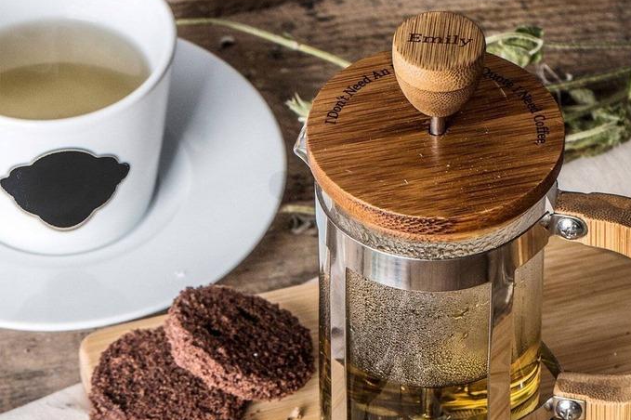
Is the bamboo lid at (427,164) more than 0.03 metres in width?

yes

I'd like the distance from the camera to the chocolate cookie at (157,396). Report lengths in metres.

The depth is 0.671 metres.

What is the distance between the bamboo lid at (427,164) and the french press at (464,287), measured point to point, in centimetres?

Best guess: 4.0 centimetres.

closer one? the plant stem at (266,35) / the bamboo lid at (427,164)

It looks like the bamboo lid is nearer.

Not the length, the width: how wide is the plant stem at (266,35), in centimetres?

Best guess: 0.3 centimetres.

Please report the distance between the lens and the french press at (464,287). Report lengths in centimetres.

Close to 55.3 centimetres.

